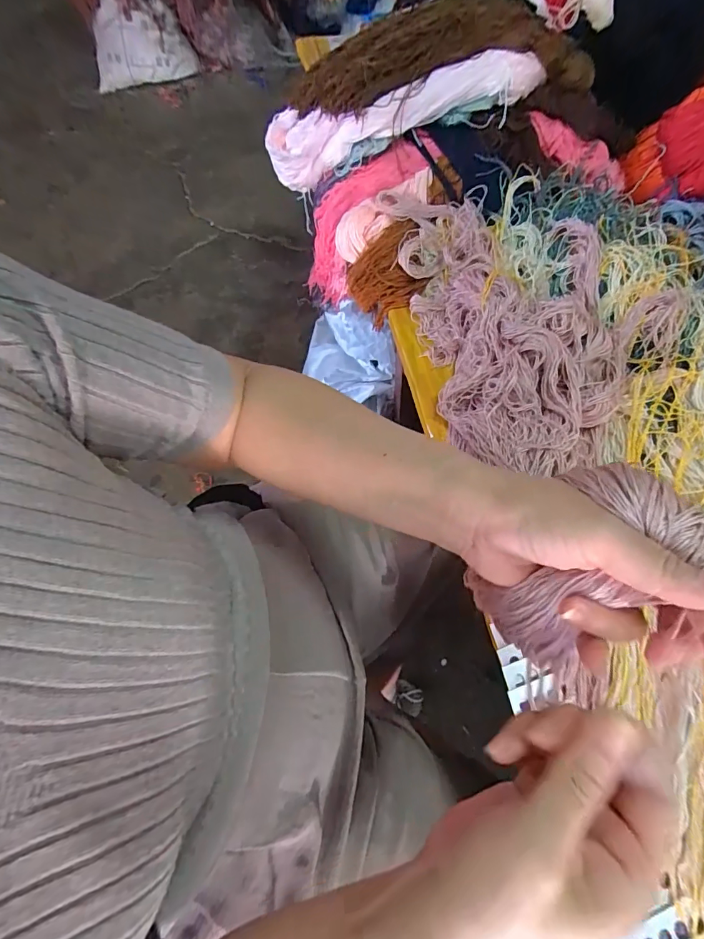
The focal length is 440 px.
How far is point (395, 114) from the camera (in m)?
0.550
